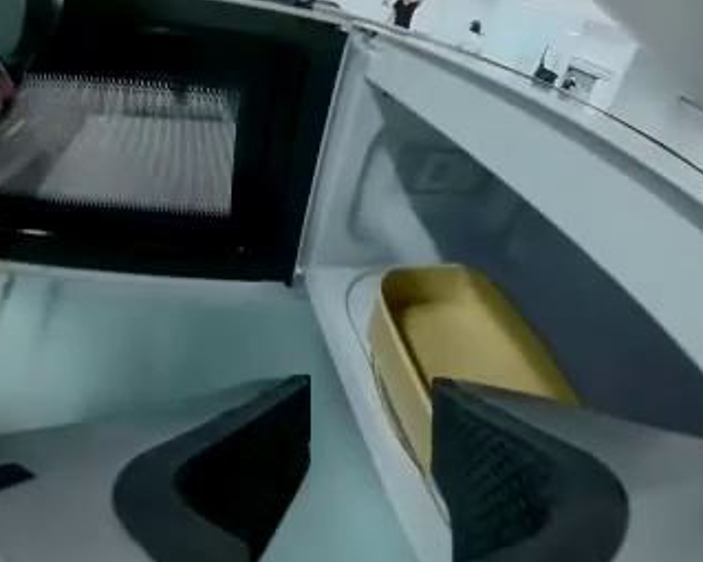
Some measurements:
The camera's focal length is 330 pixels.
The shallow oblong tub is how far from the camera? Use inches. Round it. Just the number.
Answer:
11
Pixel (609, 29) — depth? Use inches. Round it. Just the number.
Answer:
130
how far is pixel (98, 413) from pixel (344, 221) in real life
Use inches. Round it. Just the number.
Answer:
10
